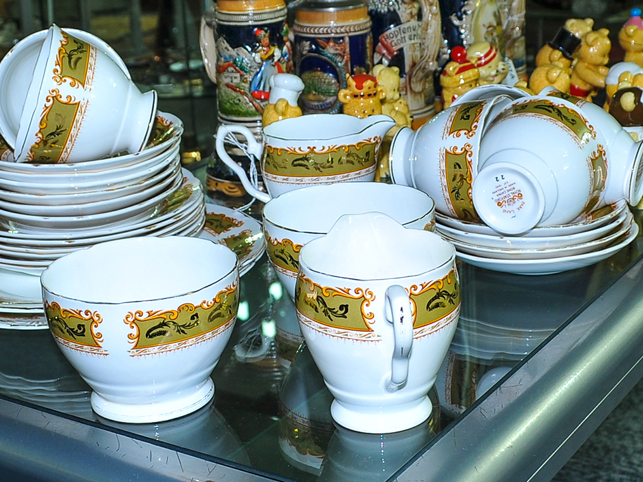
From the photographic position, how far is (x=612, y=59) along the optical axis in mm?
2157

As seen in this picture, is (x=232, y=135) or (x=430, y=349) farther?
(x=232, y=135)

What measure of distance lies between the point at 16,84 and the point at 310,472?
0.46 metres

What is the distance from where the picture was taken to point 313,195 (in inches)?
32.4

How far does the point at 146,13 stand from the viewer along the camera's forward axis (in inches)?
121

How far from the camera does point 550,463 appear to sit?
65cm

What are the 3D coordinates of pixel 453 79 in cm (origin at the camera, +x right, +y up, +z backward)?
(16, 20, -111)

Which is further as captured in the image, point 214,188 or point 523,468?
point 214,188

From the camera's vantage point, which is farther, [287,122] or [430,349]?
[287,122]

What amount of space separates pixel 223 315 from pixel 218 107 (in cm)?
64

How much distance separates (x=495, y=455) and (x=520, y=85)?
0.57 meters

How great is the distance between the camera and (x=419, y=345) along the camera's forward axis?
58 centimetres

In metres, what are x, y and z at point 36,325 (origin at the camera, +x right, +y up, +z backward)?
(-0.25, -0.07, -0.76)

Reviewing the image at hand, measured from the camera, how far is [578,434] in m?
0.69

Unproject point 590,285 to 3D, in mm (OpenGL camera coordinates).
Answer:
(254, -42, -848)

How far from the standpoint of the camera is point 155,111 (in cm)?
85

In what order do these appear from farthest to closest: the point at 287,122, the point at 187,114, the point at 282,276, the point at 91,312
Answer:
the point at 187,114 > the point at 287,122 > the point at 282,276 > the point at 91,312

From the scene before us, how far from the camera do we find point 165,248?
2.37ft

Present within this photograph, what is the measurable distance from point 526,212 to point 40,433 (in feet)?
1.50

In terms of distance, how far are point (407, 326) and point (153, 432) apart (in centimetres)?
21

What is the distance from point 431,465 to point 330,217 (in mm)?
306

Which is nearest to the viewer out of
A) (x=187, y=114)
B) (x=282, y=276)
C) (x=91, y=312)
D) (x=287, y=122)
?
(x=91, y=312)

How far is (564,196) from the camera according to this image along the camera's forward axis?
0.81 meters
